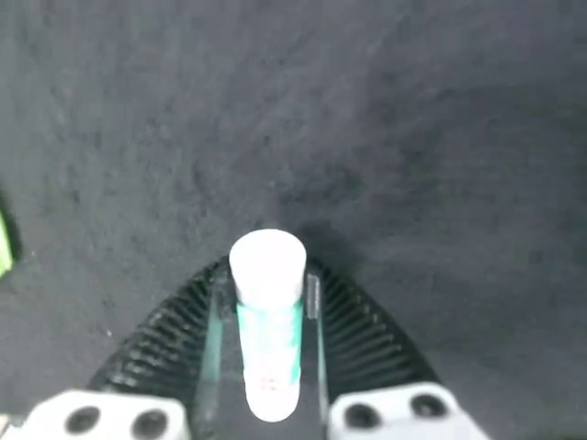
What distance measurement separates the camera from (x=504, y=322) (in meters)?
0.146

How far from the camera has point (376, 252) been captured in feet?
0.452

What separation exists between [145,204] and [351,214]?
6.9cm

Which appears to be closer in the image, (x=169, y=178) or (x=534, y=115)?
(x=534, y=115)

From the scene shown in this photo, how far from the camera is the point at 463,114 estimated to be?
110mm

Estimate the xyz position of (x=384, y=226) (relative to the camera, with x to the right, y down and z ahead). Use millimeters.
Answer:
(29, 2, 132)

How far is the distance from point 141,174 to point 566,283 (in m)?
0.142

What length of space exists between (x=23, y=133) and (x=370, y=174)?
110mm

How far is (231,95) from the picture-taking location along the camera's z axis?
0.116 meters

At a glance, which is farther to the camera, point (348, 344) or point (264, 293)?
point (264, 293)

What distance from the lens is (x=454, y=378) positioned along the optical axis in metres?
0.165

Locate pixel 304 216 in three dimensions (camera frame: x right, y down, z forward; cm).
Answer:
(0.4, -0.1, 13.4)

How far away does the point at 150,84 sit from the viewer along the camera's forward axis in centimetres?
11.8

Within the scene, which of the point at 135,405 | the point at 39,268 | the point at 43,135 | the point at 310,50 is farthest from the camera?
the point at 39,268

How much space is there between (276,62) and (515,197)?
79 millimetres

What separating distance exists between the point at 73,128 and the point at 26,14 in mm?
32

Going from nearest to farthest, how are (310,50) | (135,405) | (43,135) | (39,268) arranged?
1. (135,405)
2. (310,50)
3. (43,135)
4. (39,268)

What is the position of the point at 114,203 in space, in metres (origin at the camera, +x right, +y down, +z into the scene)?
(-0.061, -0.006, 0.143)

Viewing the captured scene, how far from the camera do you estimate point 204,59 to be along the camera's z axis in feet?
0.367

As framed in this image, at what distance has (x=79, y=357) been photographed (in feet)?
0.637

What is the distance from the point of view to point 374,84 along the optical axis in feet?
0.356

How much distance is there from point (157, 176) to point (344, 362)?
8.3cm

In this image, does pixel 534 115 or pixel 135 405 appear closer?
pixel 135 405
